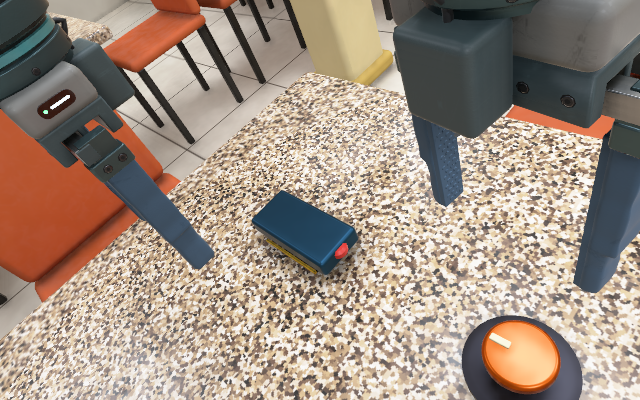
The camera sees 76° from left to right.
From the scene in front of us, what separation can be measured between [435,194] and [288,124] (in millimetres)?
462

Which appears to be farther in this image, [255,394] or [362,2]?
[362,2]

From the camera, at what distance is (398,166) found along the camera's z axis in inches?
21.38

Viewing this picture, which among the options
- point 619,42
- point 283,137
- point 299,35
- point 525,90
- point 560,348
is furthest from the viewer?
point 299,35

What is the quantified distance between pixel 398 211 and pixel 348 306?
13.2 centimetres

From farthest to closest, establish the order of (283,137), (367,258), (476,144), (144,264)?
(283,137) → (144,264) → (476,144) → (367,258)

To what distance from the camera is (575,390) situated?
1.040 ft

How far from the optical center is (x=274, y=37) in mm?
2718

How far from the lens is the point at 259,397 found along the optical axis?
40.0 centimetres

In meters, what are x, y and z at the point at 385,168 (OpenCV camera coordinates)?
(0.087, -0.042, 0.548)

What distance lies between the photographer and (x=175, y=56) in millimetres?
3055

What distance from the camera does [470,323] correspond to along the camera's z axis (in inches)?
15.03

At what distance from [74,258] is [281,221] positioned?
79.1cm

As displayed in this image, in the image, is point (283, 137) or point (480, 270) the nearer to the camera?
point (480, 270)

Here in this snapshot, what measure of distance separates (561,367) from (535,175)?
8.56 inches

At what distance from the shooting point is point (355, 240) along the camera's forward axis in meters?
0.46

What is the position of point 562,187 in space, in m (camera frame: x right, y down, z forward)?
(0.262, -0.013, 0.444)

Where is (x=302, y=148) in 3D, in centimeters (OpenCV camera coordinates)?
(-2.7, -7.9, 63.3)

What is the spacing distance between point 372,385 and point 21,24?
361 millimetres

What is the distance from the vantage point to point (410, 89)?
0.15 meters

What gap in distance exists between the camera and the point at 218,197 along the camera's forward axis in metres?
0.62

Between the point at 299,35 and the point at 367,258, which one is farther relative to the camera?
the point at 299,35

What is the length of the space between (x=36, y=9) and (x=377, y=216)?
1.252 feet
